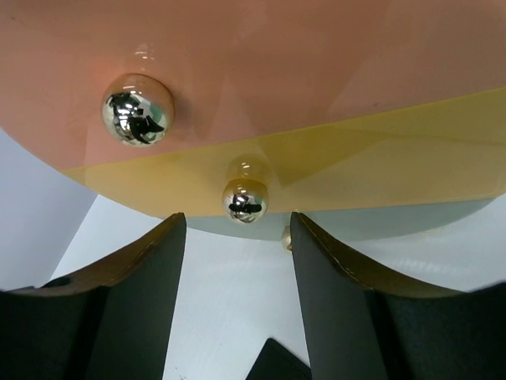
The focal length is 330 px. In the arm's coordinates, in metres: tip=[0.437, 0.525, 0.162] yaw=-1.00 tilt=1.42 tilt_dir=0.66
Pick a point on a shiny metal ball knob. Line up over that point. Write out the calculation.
Shiny metal ball knob: pixel (246, 200)
Where the gripper would land: (246, 228)
Offset right in the image ≈ 0.003 m
Offset up in the image ≈ 0.012 m
Image right, in the arm's axes = (cos(yaw), sin(yaw)) = (cos(-1.00), sin(-1.00)) = (0.540, -0.841)
Image up, in the arm's axes = (-sin(yaw), cos(yaw)) = (0.841, 0.540)
Move = offset right * image right + offset up * image up = 0.003 * (0.540, -0.841) + 0.012 * (0.841, 0.540) = (0.012, 0.004) m
Goal = tip + move = (0.437, 0.525) + (0.012, 0.004) = (0.449, 0.529) m
Distance to move = sqrt(0.012^2 + 0.004^2) = 0.013 m
Lined up to begin with (within 0.02 m)? 0.013 < 0.02, so yes
